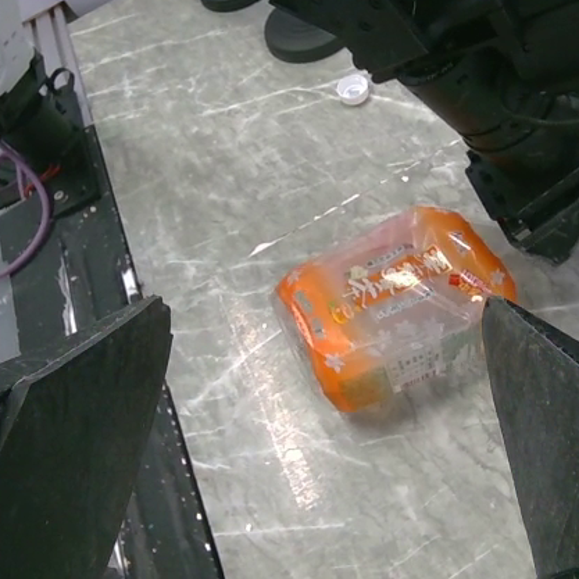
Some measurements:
the white cap less than 22 cm from the end effector fingertips
Options: No | Yes
No
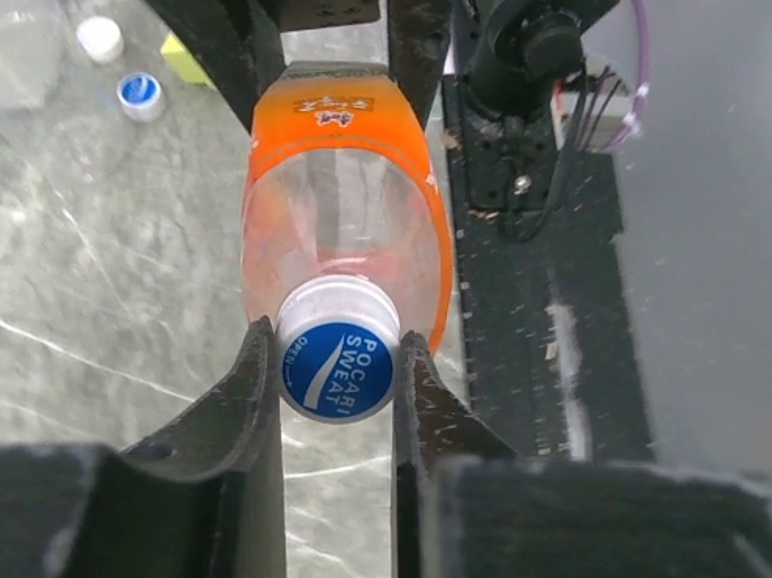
the white cap at 336,322 less than 3 cm from the end effector fingertips
Options: No | Yes
Yes
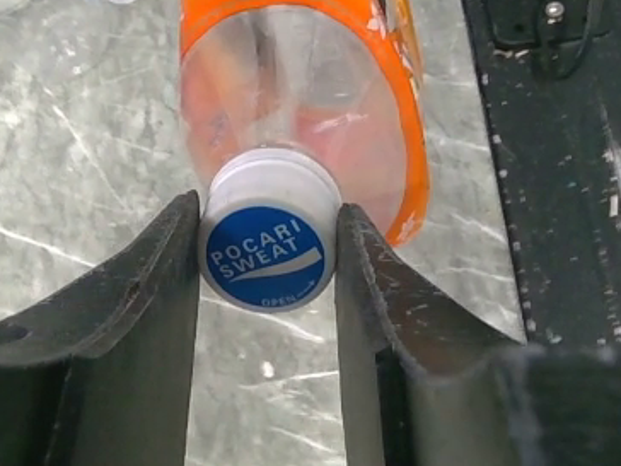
the white cap at 275,202 less than 3 cm from the end effector fingertips
Options: Yes | No
Yes
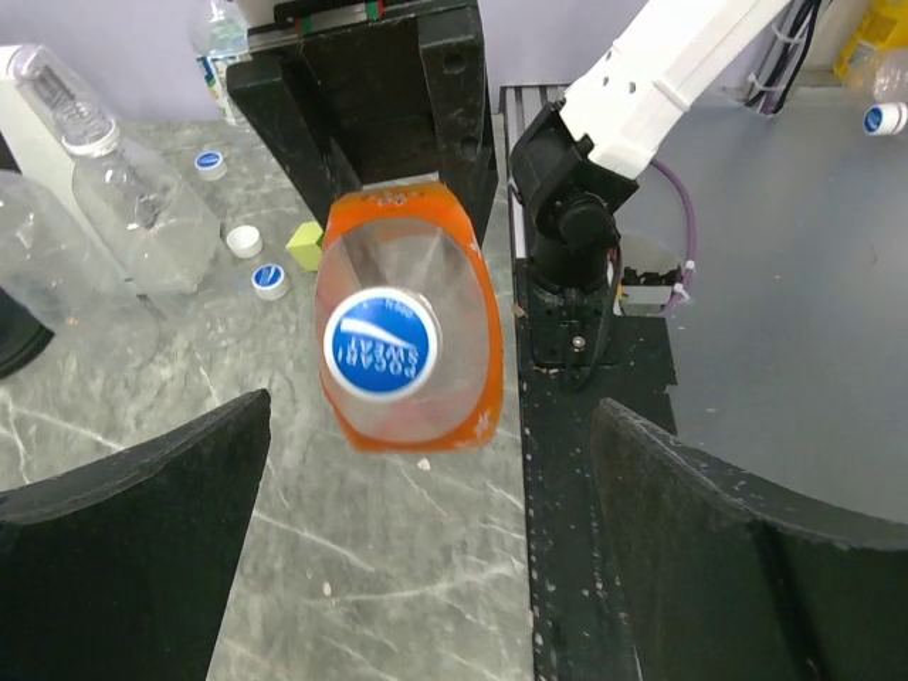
the white cap at 244,240 less than 100 cm from the end effector fingertips
Options: No | Yes
Yes
